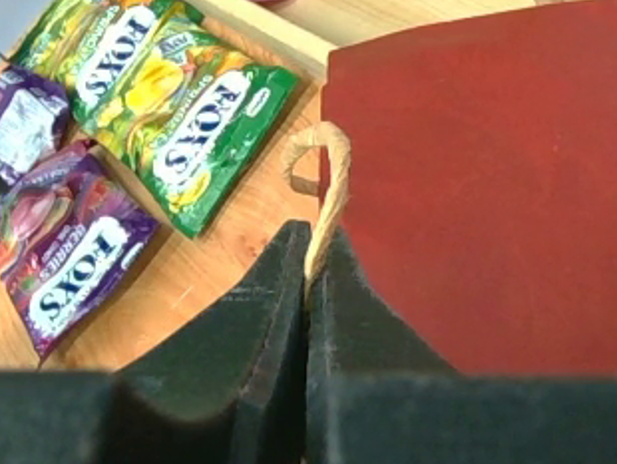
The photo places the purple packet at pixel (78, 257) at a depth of fifty-nine centimetres.
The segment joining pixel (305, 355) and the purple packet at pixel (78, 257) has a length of fifty-three centimetres.
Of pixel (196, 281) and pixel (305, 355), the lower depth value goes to pixel (305, 355).
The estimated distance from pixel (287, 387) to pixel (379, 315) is three centimetres.
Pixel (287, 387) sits eight centimetres from the camera.
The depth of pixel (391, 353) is nine centimetres.
